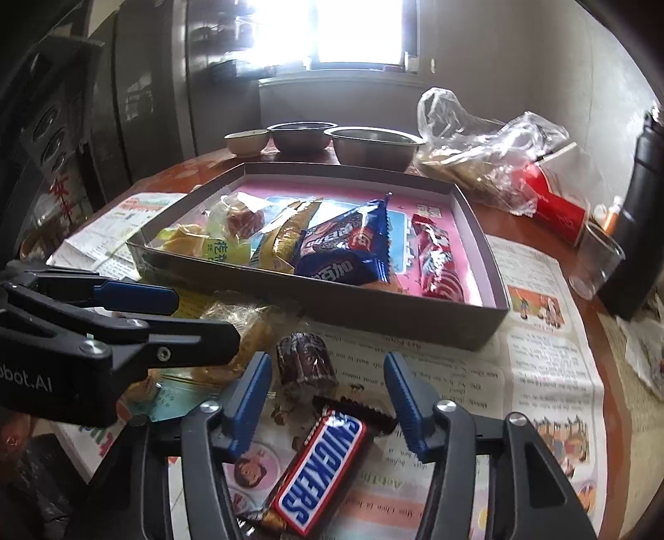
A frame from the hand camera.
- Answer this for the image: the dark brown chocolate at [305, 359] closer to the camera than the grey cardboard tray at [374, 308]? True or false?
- true
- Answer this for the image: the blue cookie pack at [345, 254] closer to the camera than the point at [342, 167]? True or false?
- true
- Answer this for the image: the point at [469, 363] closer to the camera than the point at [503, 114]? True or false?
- true
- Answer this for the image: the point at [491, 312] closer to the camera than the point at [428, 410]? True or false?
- false
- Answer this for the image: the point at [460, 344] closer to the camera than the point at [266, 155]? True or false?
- true
